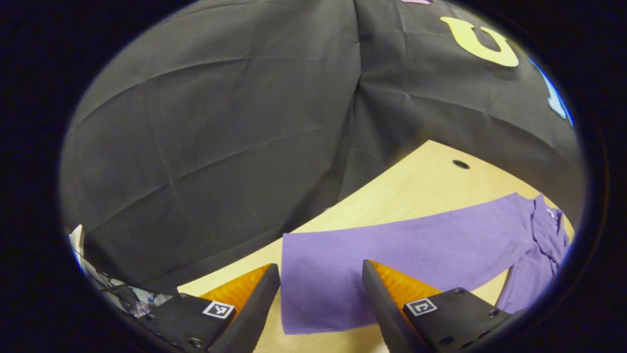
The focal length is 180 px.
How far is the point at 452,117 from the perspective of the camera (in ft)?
1.640

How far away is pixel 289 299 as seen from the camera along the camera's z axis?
0.128m

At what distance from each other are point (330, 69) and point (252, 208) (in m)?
0.815

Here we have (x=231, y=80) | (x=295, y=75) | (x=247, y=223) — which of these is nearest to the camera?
(x=231, y=80)

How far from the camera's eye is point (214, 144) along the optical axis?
55.6 cm

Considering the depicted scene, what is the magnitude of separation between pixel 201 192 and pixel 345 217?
0.583m

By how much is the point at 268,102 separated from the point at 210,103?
22.5 cm

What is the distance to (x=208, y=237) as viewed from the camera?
0.650m

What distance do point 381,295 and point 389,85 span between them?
89.6 centimetres

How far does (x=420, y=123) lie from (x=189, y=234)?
3.755 feet

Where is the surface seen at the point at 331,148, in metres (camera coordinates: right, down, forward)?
(0.094, -0.163, 0.892)

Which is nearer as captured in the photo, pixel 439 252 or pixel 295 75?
pixel 439 252

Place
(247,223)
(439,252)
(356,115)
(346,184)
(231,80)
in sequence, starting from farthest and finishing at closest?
(346,184), (356,115), (247,223), (231,80), (439,252)

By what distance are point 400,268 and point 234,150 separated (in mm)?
647

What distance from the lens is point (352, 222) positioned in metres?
0.237

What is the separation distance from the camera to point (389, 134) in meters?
0.811

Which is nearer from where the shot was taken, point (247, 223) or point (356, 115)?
point (247, 223)

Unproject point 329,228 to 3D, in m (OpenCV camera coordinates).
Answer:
(0.022, 0.081, 0.230)

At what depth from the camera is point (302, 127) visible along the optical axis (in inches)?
29.31

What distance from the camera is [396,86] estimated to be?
0.654 metres

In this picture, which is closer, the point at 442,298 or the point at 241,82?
the point at 442,298

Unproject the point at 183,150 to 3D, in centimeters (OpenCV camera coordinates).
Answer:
(-45.8, -11.0, 49.1)

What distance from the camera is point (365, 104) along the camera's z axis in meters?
0.853
